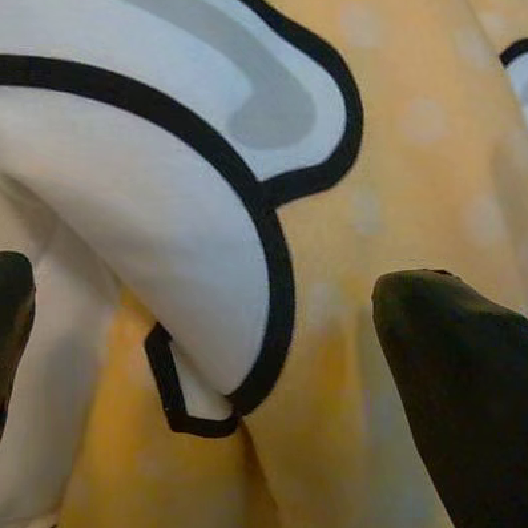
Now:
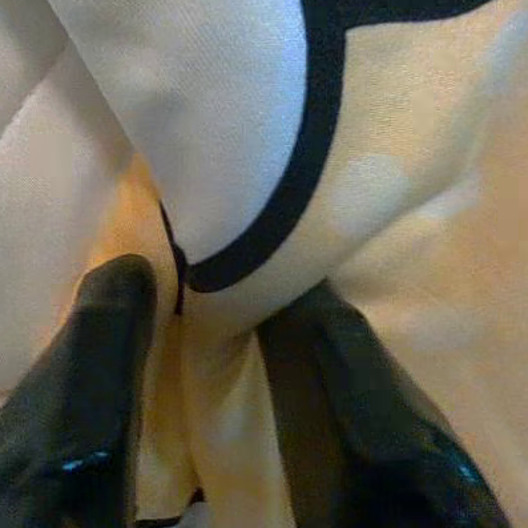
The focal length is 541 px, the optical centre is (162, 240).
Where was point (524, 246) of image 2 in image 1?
hidden
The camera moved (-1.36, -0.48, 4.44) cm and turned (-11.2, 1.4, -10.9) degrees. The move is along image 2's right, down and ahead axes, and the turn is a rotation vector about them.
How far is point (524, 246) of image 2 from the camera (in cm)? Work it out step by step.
Same point in image 1: hidden, so can't triangulate
Estimated depth ≈ 9.9 cm
